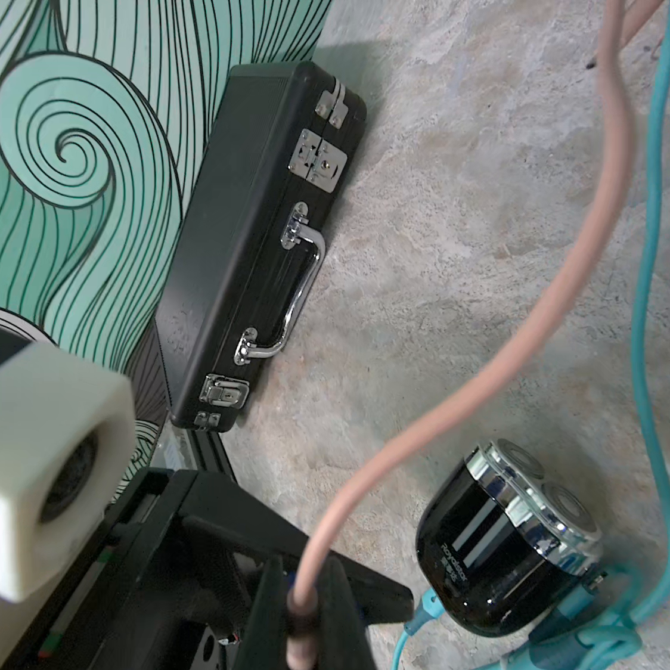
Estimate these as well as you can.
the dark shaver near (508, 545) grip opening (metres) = 0.07
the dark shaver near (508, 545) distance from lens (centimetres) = 15
